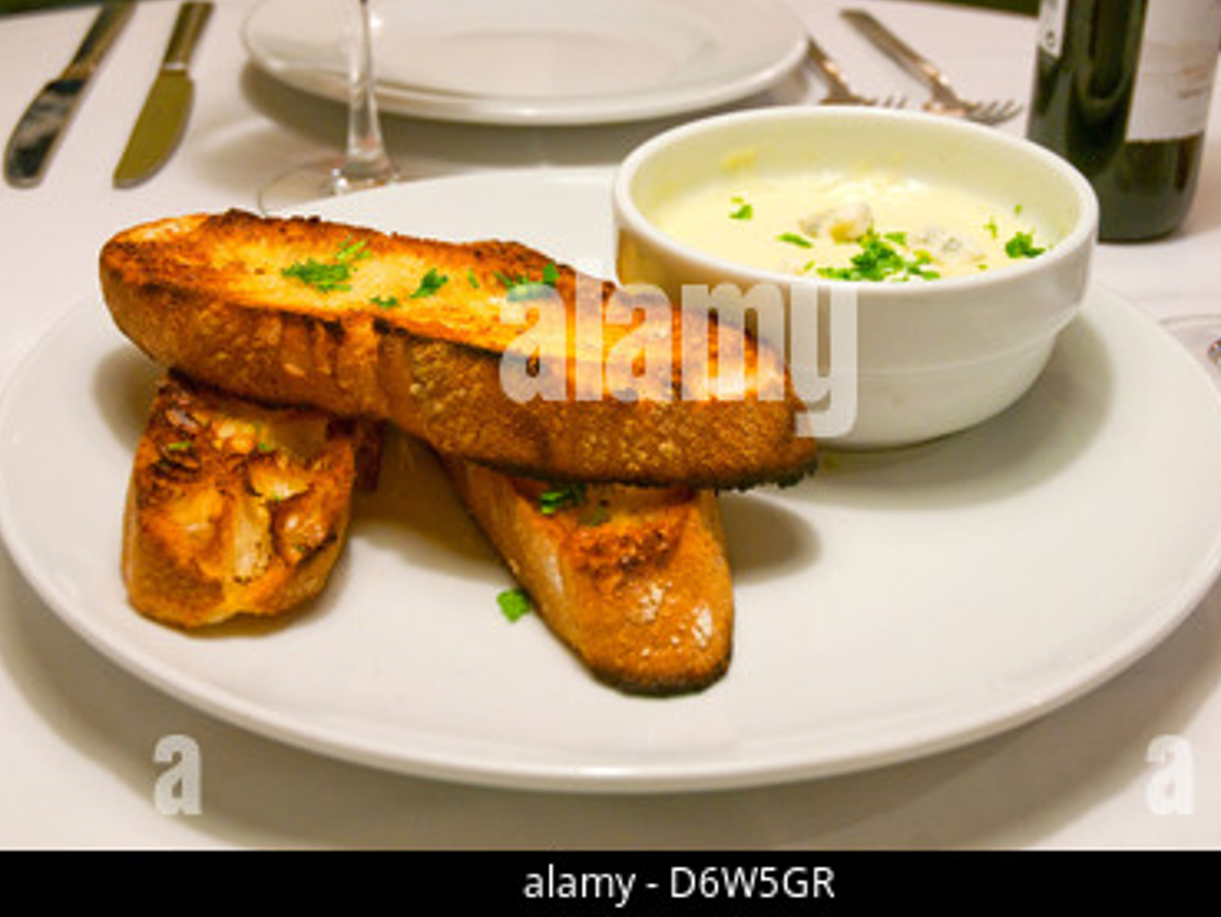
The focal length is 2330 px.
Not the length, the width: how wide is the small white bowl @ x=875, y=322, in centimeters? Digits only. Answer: 12.3
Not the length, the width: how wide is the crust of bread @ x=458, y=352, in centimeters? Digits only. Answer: 5.2
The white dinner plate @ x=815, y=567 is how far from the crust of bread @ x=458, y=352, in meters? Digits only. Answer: 0.100
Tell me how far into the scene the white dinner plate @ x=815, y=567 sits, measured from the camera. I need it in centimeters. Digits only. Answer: 56.3
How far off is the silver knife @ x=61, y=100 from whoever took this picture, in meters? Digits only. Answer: 0.847
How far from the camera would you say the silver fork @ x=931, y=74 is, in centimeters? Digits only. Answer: 89.7
